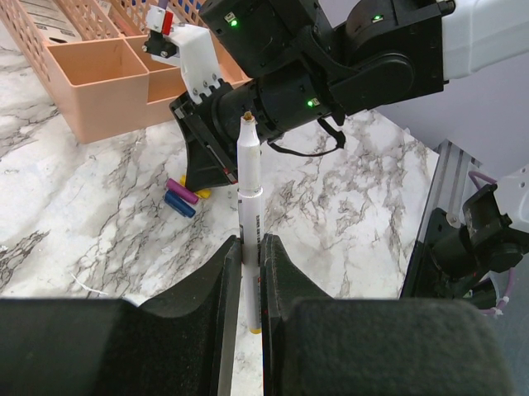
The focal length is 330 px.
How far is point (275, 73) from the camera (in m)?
0.263
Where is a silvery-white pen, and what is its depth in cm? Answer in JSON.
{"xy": [249, 144], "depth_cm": 11.3}
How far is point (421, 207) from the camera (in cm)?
54.6
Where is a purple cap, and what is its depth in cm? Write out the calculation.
Location: (173, 186)
Opposite edges: (167, 181), (197, 202)
Span in pixels = √((197 - 167)² + (202 - 181)²) = 37 px
Real span ≈ 4.3 cm
Depth = focal length × real span / span in pixels = 330 × 4.3 / 37 = 38.4 cm
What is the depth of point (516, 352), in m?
0.446
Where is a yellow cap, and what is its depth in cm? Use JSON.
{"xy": [204, 194], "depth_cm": 40.0}
